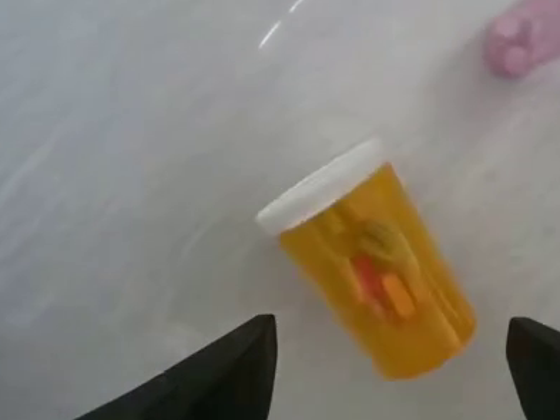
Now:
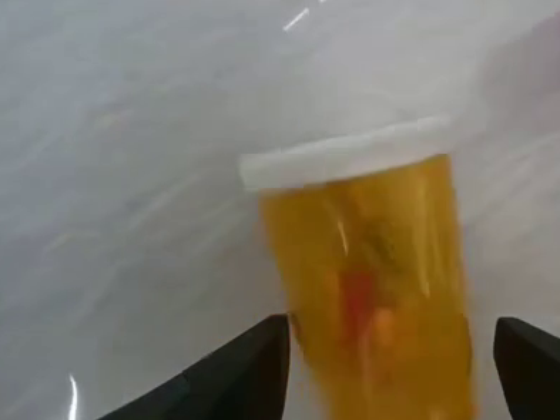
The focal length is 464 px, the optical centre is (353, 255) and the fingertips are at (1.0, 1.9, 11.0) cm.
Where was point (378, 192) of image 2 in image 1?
[352, 208]
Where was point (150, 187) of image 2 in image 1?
[191, 223]
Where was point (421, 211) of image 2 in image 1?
[386, 213]
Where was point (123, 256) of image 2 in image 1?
[181, 275]
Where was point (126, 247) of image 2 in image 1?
[182, 268]
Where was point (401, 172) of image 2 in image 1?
[359, 191]
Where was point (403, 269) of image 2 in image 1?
[393, 248]
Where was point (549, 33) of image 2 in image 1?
[472, 48]
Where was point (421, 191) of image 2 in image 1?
[380, 199]
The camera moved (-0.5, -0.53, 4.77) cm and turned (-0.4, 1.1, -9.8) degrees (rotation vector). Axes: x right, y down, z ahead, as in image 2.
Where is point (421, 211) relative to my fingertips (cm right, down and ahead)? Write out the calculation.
Same point in image 1: (386, 213)
Lens distortion: small
Without the rotation = (386, 213) rotated by (0.4, -1.1, 9.8) degrees = (384, 215)
Parallax in x = 384 − 421 = -37 px
Pixels from centre = 384 − 353 = 31 px
Depth = (focal length × move right − pixels from centre × move ahead) ÷ parallax = (464 × (-0.5) − 31 × 4.77) ÷ (-37) = (-232 − 147.87) ÷ (-37) = -379.87 ÷ (-37) = 10.3 cm
Right of the camera = (x − centre x) × depth ÷ focal length = (421 − 353) × 10.3 ÷ 464 = 1.5 cm
Down from the camera = (y − centre y) × depth ÷ focal length = (211 − 255) × 10.3 ÷ 464 = -1.0 cm
Offset = (right, down, depth) − fingertips = (1.5, -1.0, 10.3) − (1.0, 1.9, 11.0) = (0.5, -2.9, -0.7) cm
Between the fingers? no
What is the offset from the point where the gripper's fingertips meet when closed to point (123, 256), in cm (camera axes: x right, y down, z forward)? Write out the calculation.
Same point in image 1: (181, 275)
Lens distortion: small
Without the rotation = (181, 275) rotated by (0.4, -1.1, 9.8) degrees = (170, 241)
Parallax in x = 170 − 123 = 47 px
Pixels from centre = 170 − 353 = -183 px
Depth = (focal length × move right − pixels from centre × move ahead) ÷ parallax = (464 × (-0.5) − (-183) × 4.77) ÷ 47 = (-232 − (-872.91)) ÷ 47 = 640.91 ÷ 47 = 13.6 cm
Right of the camera = (x − centre x) × depth ÷ focal length = (123 − 353) × 13.6 ÷ 464 = -6.7 cm
Down from the camera = (y − centre y) × depth ÷ focal length = (256 − 255) × 13.6 ÷ 464 = 0.0 cm
Offset = (right, down, depth) − fingertips = (-6.7, 0.0, 13.6) − (1.0, 1.9, 11.0) = (-7.7, -1.9, 2.6) cm
Between the fingers? no
